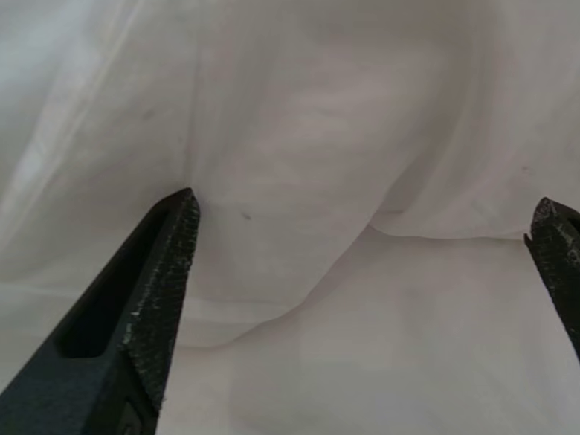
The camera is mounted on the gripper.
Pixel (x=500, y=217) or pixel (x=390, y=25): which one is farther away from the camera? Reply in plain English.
The farther one is pixel (x=500, y=217).
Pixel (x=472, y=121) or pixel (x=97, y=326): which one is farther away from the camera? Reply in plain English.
The farther one is pixel (x=472, y=121).
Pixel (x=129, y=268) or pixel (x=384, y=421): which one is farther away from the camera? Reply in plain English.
The farther one is pixel (x=384, y=421).
